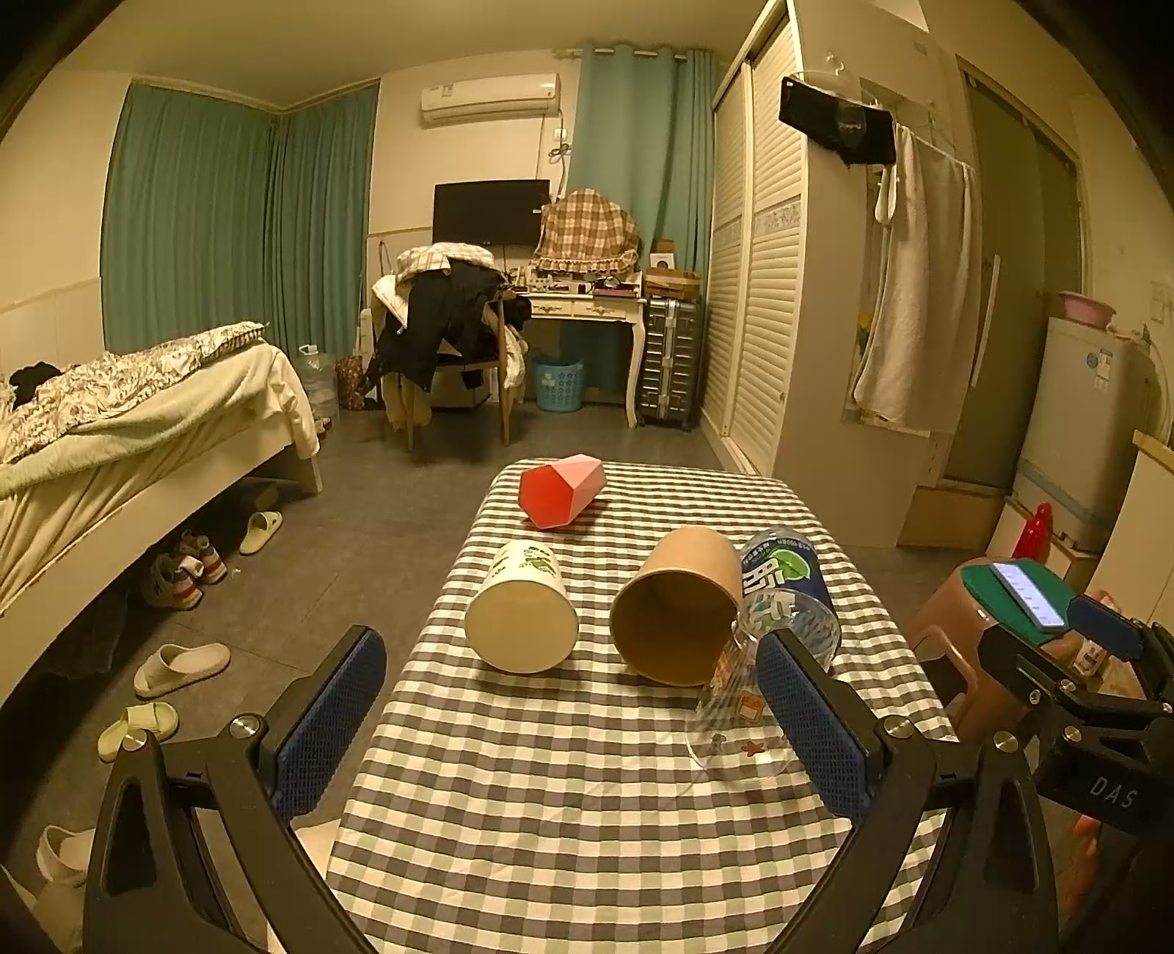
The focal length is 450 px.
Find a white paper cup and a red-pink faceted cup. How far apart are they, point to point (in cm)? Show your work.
White paper cup: pixel (522, 618), depth ≈ 26.8 cm
Red-pink faceted cup: pixel (562, 490), depth ≈ 42.9 cm
Difference across the image ≈ 8.5 cm
Depth difference = 42.9 - 26.8 = 16.1 cm
Straight-line distance = sqrt(difference across the image^2 + depth difference^2) = sqrt(8.5^2 + 16.1^2) = 18.2 cm
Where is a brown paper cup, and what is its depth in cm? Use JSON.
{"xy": [676, 606], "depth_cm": 32.6}
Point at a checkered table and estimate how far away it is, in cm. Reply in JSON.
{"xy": [556, 807], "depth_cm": 19.4}
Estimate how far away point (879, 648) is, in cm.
28.9
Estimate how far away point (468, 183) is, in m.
2.233
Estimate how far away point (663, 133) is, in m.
1.985
